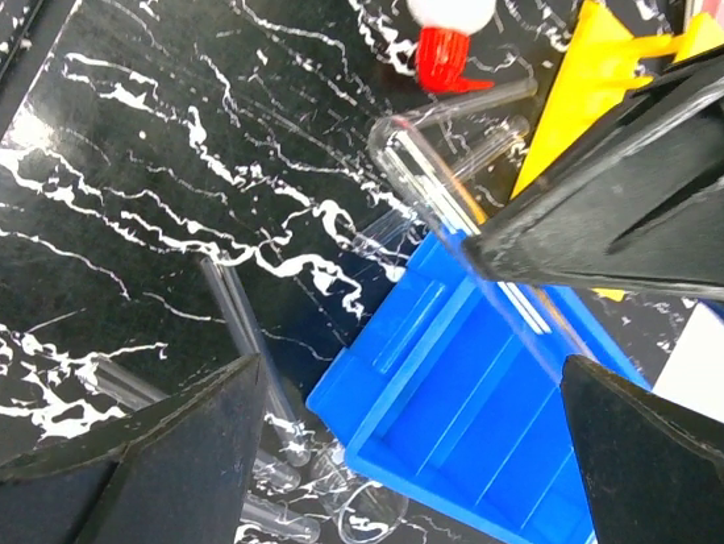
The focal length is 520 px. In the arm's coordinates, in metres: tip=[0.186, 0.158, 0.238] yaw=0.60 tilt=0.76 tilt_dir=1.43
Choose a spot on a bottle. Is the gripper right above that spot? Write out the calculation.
Bottle: at (453, 8)
Spot straight below the gripper: (222, 230)
Gap right in the image: about 0.148 m
Gap up in the image: about 0.134 m
Image right, in the arm's axes = (cos(yaw), sin(yaw)) = (cos(0.60), sin(0.60)) = (0.825, 0.565)
Image up, in the arm's axes = (-sin(yaw), cos(yaw)) = (-0.565, 0.825)
Move = gap right * image right + gap up * image up = 0.148 * (0.825, 0.565) + 0.134 * (-0.565, 0.825) = (0.046, 0.194) m
Target = tip + move = (0.186, 0.158) + (0.046, 0.194) = (0.232, 0.352) m
Distance to move = sqrt(0.046^2 + 0.194^2) = 0.199 m
Lined up (within 0.02 m)? 0.199 >= 0.02, so no
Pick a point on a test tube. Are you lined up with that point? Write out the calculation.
Test tube: at (221, 278)
Spot straight below the gripper: (222, 230)
Gap right in the image: about -0.005 m
Gap up in the image: about -0.032 m
Image right, in the arm's axes = (cos(yaw), sin(yaw)) = (cos(0.60), sin(0.60)) = (0.825, 0.565)
Image up, in the arm's axes = (-sin(yaw), cos(yaw)) = (-0.565, 0.825)
Move = gap right * image right + gap up * image up = -0.005 * (0.825, 0.565) + (-0.032) * (-0.565, 0.825) = (0.014, -0.029) m
Target = tip + move = (0.186, 0.158) + (0.014, -0.029) = (0.200, 0.129) m
Distance to move = sqrt(0.014^2 + (-0.029)^2) = 0.032 m
Lined up (within 0.02 m)? 0.032 >= 0.02, so no
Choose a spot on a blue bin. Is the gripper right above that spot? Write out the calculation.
Blue bin: at (441, 405)
Spot straight below the gripper: (222, 230)
Gap right in the image: about 0.143 m
Gap up in the image: about -0.155 m
Image right, in the arm's axes = (cos(yaw), sin(yaw)) = (cos(0.60), sin(0.60)) = (0.825, 0.565)
Image up, in the arm's axes = (-sin(yaw), cos(yaw)) = (-0.565, 0.825)
Move = gap right * image right + gap up * image up = 0.143 * (0.825, 0.565) + (-0.155) * (-0.565, 0.825) = (0.206, -0.047) m
Target = tip + move = (0.186, 0.158) + (0.206, -0.047) = (0.392, 0.111) m
Distance to move = sqrt(0.206^2 + (-0.047)^2) = 0.211 m
Lined up (within 0.02 m)? 0.211 >= 0.02, so no
